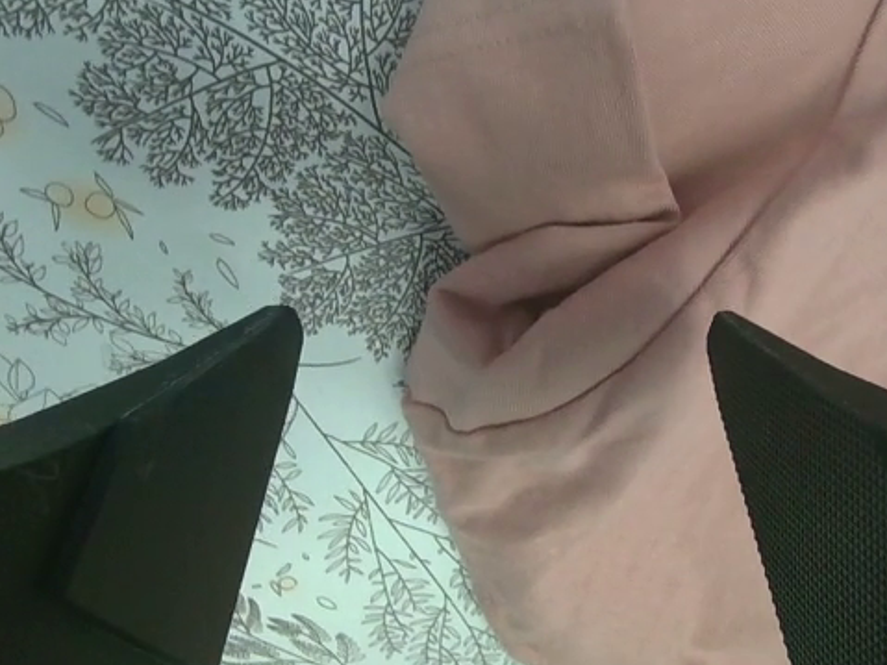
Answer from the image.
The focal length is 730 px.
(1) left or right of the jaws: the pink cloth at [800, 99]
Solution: Confirmed: right.
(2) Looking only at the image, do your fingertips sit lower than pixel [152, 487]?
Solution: No.
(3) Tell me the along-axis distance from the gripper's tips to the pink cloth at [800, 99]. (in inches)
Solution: 2.2 inches more.
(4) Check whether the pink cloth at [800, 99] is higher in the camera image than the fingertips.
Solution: Yes.
